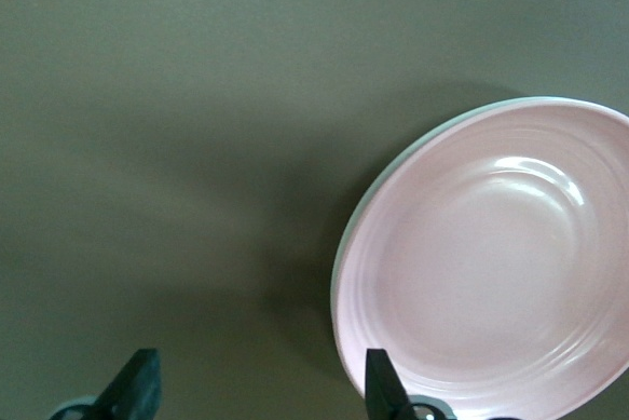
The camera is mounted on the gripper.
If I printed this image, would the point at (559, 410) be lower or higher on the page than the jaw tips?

The point at (559, 410) is lower in the image.

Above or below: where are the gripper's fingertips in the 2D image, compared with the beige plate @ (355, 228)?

In the 2D image, the gripper's fingertips are below the beige plate @ (355, 228).

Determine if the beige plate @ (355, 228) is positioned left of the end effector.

no

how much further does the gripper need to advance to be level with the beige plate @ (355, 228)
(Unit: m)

The beige plate @ (355, 228) is 0.054 m ahead.

